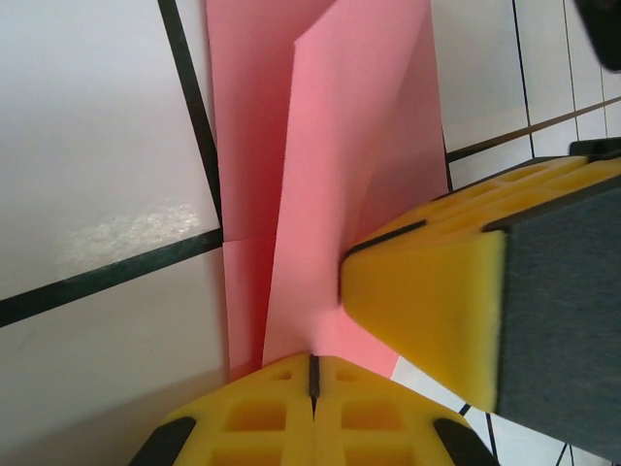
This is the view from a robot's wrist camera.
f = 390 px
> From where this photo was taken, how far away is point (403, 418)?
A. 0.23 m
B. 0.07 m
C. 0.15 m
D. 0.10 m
B. 0.07 m
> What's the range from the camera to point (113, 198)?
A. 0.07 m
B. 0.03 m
A. 0.07 m
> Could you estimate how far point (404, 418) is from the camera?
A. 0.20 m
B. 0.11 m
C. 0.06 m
C. 0.06 m
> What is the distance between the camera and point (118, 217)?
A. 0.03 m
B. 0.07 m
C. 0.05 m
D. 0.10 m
B. 0.07 m
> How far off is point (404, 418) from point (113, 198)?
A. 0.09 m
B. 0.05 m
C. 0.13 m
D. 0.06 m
D. 0.06 m
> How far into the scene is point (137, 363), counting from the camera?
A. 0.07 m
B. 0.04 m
A. 0.07 m
